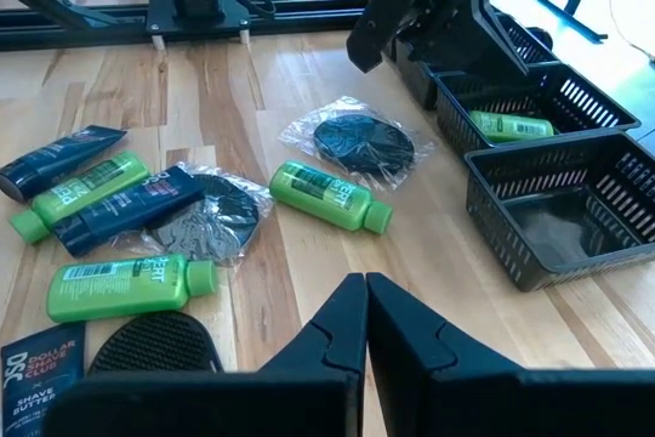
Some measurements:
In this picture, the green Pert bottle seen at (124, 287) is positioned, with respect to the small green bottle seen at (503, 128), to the left.
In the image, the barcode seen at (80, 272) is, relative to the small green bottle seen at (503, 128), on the left.
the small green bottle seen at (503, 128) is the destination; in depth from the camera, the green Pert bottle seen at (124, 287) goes farther
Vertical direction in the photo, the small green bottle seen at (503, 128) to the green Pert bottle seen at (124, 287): down.
